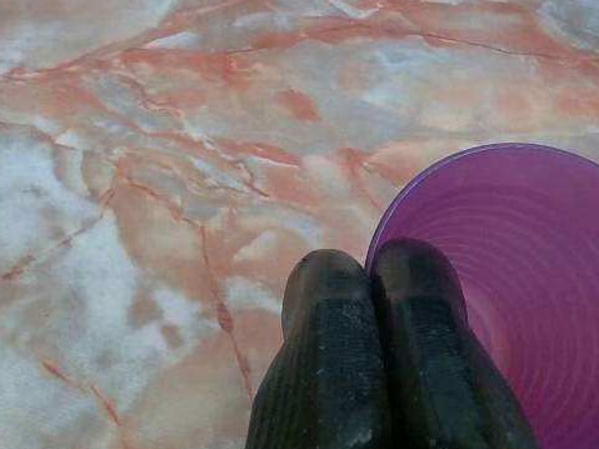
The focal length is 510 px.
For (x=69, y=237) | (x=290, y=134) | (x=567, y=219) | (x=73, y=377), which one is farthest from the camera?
(x=290, y=134)

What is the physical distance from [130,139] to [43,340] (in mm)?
105

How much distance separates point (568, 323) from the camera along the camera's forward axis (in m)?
0.14

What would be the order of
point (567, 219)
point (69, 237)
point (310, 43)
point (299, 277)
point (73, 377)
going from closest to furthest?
point (299, 277)
point (567, 219)
point (73, 377)
point (69, 237)
point (310, 43)

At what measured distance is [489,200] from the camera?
0.14m

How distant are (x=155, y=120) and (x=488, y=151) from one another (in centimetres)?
18.4

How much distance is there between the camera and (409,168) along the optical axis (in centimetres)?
26.0

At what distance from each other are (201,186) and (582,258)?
0.532 ft

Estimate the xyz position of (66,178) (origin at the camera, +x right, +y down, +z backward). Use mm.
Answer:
(-103, -20, -232)

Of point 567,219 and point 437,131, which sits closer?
point 567,219

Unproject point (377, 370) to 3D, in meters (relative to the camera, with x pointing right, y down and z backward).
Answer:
(0.010, 0.019, -0.063)

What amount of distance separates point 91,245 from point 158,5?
179 millimetres

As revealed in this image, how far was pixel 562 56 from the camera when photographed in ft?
1.12

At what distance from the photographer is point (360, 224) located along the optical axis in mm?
234

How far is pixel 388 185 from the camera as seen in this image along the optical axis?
25.1 centimetres

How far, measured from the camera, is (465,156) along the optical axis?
0.12 metres

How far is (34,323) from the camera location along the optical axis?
19.0 cm

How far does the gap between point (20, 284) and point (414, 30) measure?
27.6 centimetres

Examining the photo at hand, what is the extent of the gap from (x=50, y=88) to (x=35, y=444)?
6.97 inches

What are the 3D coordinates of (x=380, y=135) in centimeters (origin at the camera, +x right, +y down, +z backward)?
(4.4, -4.7, -27.2)

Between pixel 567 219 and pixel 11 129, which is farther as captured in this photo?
pixel 11 129

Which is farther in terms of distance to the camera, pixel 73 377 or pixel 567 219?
pixel 73 377

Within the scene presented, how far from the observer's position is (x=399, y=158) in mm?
263
